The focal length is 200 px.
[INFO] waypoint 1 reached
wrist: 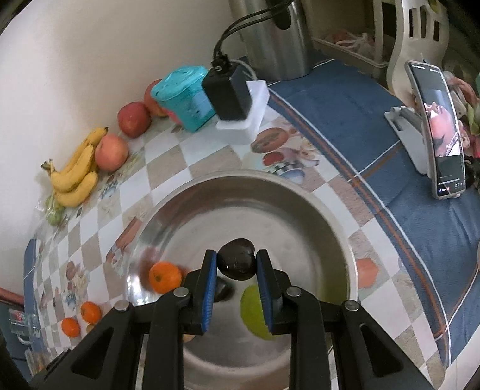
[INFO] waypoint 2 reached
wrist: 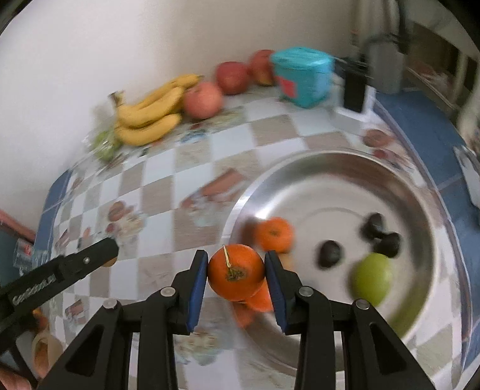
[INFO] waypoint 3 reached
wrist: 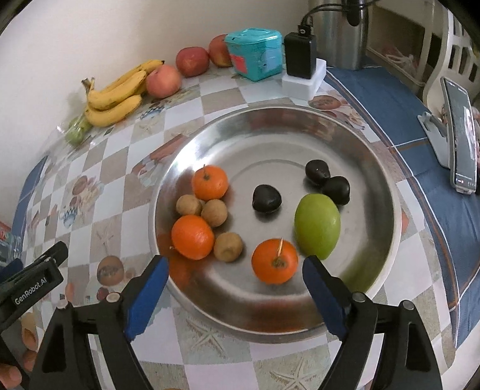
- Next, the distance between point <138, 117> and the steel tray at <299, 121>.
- 11.4 inches.
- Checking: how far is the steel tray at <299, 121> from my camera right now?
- 8.1 inches.
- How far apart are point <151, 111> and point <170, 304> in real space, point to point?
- 12.6 inches.
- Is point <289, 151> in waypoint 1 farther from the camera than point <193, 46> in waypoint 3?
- No.
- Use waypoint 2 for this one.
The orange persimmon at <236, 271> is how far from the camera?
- 4.0 inches.
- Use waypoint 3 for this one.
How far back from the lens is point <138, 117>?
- 12.4 inches.
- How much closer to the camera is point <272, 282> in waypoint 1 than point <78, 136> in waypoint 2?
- 13.6 inches.
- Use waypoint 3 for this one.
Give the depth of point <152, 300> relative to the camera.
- 3.1 inches.
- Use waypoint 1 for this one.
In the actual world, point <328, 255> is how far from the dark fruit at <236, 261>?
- 3.4 inches.
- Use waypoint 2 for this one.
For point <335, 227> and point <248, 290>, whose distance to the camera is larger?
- Point <335, 227>.
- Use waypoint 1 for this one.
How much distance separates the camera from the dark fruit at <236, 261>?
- 4.4 inches.
